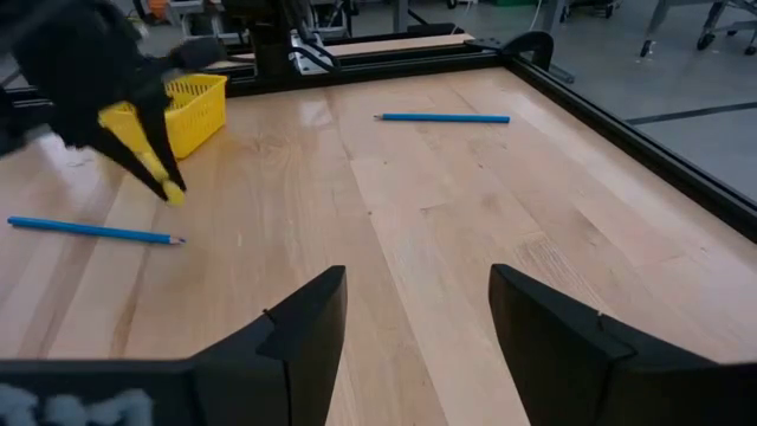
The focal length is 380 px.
1. Estimate the gripper-frame move that brings the fingertips to the yellow basket at <195, 113>. In mm, please.
left 215, then up 13, then forward 331
2. What about the blue pen at <25, 223>, within 500 mm of the jaw tips? Write 1 for yes and 0 for no.
1
